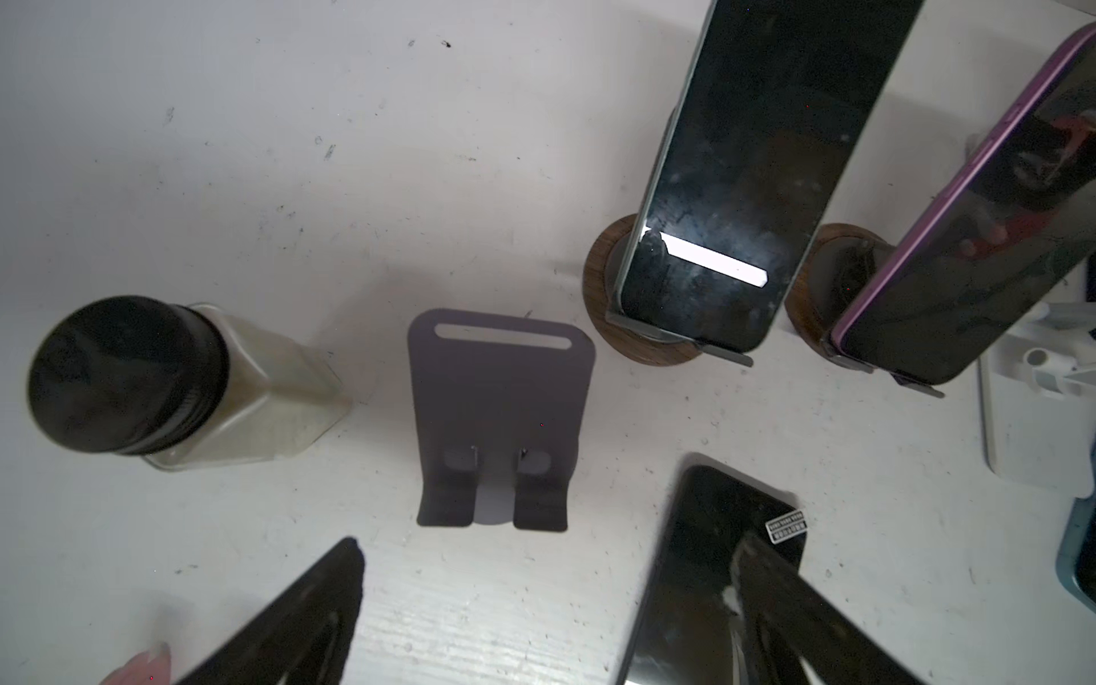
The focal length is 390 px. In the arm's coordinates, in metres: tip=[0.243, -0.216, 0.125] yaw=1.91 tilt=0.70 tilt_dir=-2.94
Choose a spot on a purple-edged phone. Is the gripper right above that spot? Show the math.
Purple-edged phone: pixel (1002, 234)
Where the gripper would land: (524, 511)
Offset right in the picture ≈ 0.214 m
Offset up in the picture ≈ 0.108 m
Picture right, in the arm's axes = (cos(yaw), sin(yaw)) = (cos(1.91), sin(1.91)) = (-0.333, 0.943)
Picture up, in the arm's axes = (-sin(yaw), cos(yaw)) = (-0.943, -0.333)
Move = offset right × picture right + offset up × picture up = 0.214 × (-0.333, 0.943) + 0.108 × (-0.943, -0.333) = (-0.173, 0.166) m
New position = tip + move = (0.243, -0.216) + (-0.173, 0.166) = (0.070, -0.050) m
Distance to move = √((-0.173)² + 0.166²) = 0.240 m
Lined up (within 0.02 m)? 0.240 ≥ 0.02, so no
